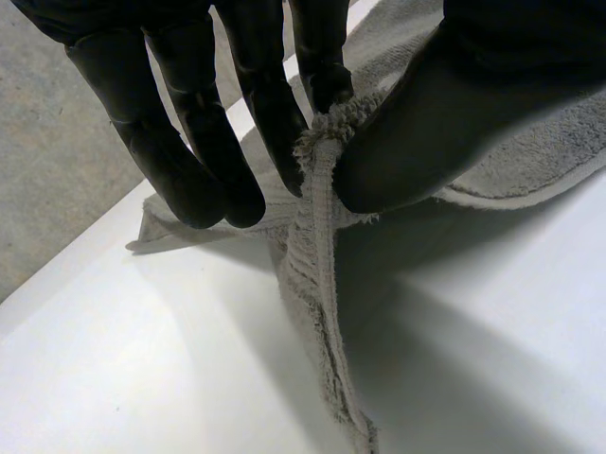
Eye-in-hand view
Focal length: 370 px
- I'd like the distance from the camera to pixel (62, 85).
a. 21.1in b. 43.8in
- a
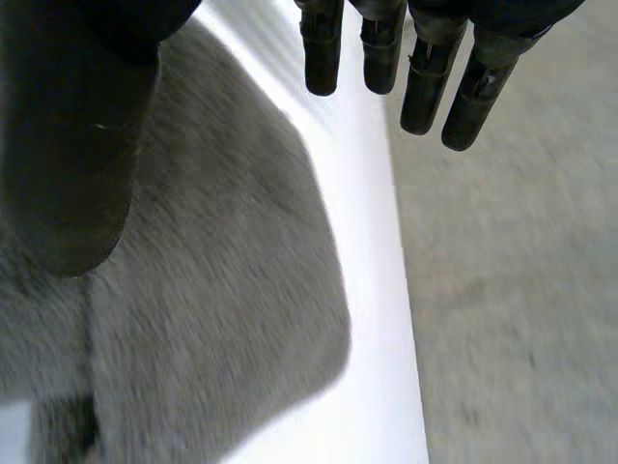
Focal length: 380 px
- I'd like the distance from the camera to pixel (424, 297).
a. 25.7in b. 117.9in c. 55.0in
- a
